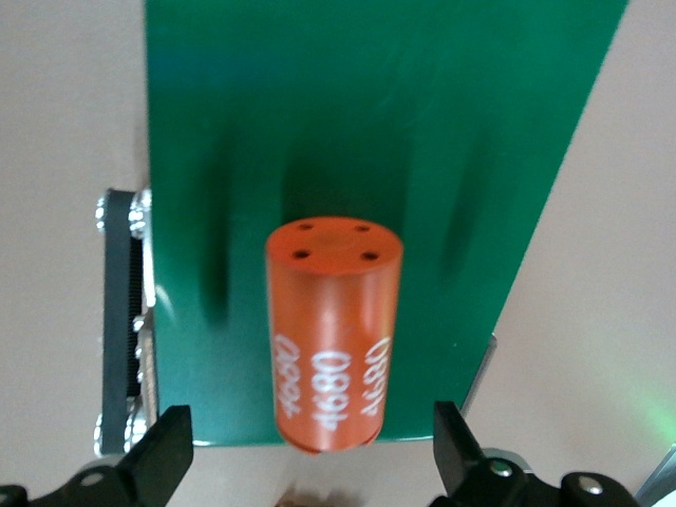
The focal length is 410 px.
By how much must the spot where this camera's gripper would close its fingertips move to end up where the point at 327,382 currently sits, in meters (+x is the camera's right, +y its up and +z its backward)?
(0.006, 0.022, 0.034)

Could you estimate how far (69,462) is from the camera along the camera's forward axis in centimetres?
28.1

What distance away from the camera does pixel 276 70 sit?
126mm

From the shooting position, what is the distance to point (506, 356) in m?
0.304

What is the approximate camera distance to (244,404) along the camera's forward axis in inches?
7.50

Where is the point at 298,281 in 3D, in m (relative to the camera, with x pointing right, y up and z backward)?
(-0.012, -0.007, -0.118)

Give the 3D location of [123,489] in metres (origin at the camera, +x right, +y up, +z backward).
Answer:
(-0.054, -0.057, -0.099)

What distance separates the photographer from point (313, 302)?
4.68 inches

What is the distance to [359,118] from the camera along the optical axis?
0.137 meters

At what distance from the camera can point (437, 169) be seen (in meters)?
0.149

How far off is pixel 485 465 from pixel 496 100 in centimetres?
11.5

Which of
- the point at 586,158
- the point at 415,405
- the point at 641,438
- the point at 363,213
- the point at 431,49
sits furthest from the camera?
the point at 641,438

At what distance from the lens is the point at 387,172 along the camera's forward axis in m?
0.147

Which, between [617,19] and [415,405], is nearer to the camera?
[617,19]

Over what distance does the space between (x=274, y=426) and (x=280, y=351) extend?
3.37 inches

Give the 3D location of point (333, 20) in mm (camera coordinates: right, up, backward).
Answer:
(-2, 71, -122)

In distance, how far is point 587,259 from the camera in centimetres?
27.3

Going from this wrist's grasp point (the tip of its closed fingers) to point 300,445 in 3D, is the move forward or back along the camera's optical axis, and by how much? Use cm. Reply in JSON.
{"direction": "back", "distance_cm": 1.8}

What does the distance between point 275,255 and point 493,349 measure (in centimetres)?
13.0

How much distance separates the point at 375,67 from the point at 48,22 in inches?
5.53

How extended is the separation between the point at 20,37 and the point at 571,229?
0.992ft

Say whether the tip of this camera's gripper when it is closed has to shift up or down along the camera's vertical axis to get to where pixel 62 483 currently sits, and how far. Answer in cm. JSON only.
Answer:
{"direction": "down", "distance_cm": 9.8}

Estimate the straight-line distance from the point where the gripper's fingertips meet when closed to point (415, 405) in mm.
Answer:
67

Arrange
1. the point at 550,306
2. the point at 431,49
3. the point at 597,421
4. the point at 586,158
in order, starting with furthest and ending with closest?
the point at 597,421
the point at 550,306
the point at 586,158
the point at 431,49

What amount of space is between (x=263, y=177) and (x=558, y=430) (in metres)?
0.357

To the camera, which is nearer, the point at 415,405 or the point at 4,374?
the point at 415,405

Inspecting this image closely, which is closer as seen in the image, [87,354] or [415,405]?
[415,405]
